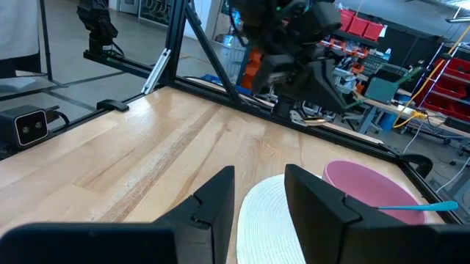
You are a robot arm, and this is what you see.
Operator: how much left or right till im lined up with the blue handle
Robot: Right: 28.0cm.
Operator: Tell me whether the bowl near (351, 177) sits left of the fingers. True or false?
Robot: False.
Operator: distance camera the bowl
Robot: Approximately 42.6cm.
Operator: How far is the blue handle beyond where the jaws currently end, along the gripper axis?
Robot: Approximately 16.9cm.
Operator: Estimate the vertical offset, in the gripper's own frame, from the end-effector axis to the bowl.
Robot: Down: 16.9cm.
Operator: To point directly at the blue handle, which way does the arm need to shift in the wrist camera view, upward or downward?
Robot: Down.
